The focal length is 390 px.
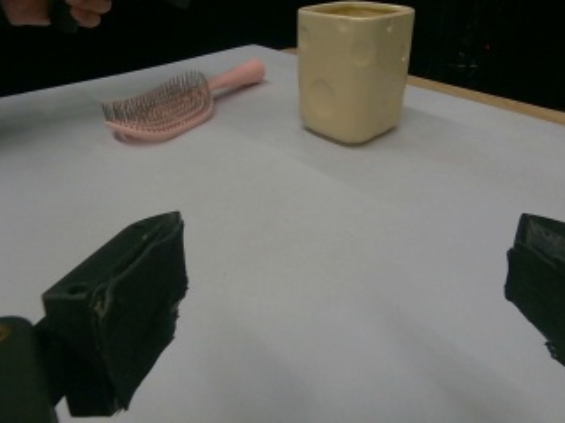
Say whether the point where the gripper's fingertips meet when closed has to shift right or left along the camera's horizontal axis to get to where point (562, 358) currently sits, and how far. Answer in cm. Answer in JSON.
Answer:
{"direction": "right", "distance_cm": 3.9}

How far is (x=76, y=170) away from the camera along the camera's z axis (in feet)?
1.12

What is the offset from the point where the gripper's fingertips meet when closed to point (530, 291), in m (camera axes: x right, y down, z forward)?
(0.037, 0.011, -0.034)

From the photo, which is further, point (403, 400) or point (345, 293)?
point (345, 293)

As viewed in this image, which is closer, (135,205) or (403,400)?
(403,400)

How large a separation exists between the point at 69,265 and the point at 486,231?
265 mm

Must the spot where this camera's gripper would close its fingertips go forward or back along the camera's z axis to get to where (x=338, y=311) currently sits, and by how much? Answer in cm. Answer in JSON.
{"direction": "forward", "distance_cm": 8.9}

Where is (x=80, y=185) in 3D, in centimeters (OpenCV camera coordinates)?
(-16.2, -2.1, 31.9)

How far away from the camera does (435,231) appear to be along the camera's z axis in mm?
248

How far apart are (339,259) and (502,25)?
6.396 feet

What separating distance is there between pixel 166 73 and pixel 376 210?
43.1 cm

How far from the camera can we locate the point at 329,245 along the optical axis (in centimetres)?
24.3

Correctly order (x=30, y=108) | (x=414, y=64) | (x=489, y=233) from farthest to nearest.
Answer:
(x=414, y=64), (x=30, y=108), (x=489, y=233)

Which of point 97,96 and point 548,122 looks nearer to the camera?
point 548,122

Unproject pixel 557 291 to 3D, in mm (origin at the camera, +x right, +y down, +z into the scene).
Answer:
(53, 15, 70)

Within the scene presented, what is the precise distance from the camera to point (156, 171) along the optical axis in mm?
333

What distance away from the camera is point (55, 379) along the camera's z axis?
0.216 ft

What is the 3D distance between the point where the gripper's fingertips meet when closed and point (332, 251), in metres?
0.13

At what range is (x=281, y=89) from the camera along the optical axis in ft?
1.61

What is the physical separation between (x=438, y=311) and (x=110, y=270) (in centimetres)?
17.6

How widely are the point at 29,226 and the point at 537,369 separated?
0.32m

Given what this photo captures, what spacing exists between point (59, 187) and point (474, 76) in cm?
191.1

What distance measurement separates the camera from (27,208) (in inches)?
11.67

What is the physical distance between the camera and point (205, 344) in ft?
0.62

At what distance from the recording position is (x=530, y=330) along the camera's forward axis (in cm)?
18.2

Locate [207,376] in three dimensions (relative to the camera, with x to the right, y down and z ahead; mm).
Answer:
(-34, 75, 176)

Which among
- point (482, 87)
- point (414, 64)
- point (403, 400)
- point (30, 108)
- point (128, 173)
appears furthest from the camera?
point (482, 87)
